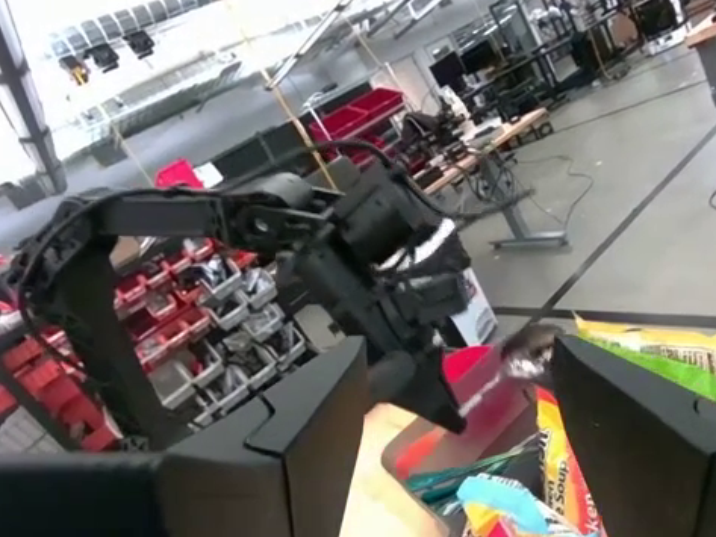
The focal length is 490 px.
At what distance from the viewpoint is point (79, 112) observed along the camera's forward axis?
15.106 feet

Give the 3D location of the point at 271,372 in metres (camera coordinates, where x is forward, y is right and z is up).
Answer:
(2.356, -0.397, -0.492)

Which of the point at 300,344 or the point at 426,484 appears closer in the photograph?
the point at 426,484

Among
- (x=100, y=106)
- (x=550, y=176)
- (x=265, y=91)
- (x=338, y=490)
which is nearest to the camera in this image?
(x=338, y=490)

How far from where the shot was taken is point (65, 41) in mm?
3973

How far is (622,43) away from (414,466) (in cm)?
646.5

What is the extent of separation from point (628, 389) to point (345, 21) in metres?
5.728

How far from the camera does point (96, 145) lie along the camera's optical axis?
16.048 feet

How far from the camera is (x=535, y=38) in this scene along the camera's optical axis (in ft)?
16.982

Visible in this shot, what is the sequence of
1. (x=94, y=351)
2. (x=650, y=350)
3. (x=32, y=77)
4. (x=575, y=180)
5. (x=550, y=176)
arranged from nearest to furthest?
(x=650, y=350)
(x=94, y=351)
(x=32, y=77)
(x=575, y=180)
(x=550, y=176)

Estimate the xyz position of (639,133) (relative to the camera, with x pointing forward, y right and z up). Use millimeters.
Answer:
(3833, 2347, 1125)

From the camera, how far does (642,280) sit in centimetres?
209.5

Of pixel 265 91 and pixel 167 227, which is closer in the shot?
pixel 167 227

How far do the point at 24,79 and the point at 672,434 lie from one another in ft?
11.844

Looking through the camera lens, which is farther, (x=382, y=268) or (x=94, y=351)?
(x=94, y=351)

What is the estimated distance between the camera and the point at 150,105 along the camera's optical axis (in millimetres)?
4864

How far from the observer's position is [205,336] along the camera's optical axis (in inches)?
90.20

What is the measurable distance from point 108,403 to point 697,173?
3.172 metres

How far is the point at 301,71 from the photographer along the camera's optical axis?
5.188 m

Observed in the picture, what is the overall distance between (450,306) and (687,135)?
3.778 meters

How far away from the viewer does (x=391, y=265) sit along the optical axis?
420 millimetres

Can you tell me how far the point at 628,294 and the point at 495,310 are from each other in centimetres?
75.9

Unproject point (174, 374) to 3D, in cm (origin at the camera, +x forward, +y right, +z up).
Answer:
(221.9, -78.7, -46.2)
